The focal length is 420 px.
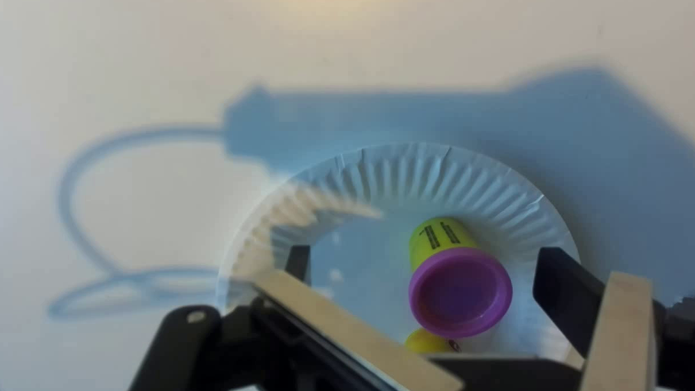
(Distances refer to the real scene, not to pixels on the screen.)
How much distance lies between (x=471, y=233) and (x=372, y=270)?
0.065 meters

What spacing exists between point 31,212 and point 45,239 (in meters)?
0.019

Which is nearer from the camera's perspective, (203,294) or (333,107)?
(333,107)

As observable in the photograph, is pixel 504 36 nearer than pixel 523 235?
Yes

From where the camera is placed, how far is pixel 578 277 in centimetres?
12.4

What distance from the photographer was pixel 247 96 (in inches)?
8.82

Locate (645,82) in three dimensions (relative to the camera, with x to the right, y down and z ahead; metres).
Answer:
(0.153, -0.058, 0.218)

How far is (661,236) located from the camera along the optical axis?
253mm

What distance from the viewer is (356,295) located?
27.1cm

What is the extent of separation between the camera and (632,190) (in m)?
0.241

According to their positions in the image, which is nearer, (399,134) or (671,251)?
(399,134)

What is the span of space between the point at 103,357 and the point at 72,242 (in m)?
0.094

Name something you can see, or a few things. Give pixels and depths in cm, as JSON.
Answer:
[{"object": "white paper plate", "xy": [406, 171], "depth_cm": 22.8}, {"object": "purple lid", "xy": [460, 292], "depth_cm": 21.1}]

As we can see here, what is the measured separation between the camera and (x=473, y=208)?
0.797ft

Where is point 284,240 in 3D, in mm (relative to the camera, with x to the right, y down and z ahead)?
(-38, 27, 249)

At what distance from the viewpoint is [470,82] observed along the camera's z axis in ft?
0.720

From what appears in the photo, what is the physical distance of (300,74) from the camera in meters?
0.219

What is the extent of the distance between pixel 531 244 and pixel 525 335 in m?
0.068
